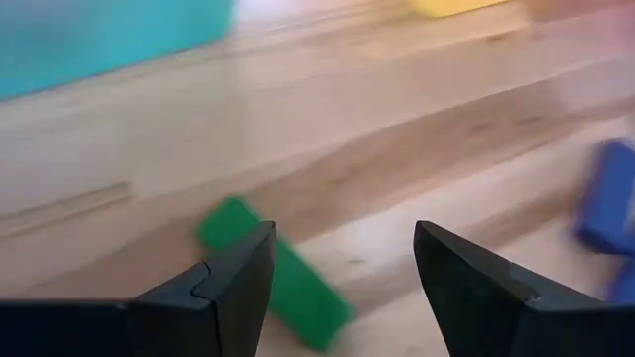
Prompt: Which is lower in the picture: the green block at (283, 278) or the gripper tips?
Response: The green block at (283, 278)

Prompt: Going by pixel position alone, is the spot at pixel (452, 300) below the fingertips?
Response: Yes

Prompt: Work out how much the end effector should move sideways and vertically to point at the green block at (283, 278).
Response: Left 28 mm, down 40 mm

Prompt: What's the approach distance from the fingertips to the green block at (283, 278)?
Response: 31 mm

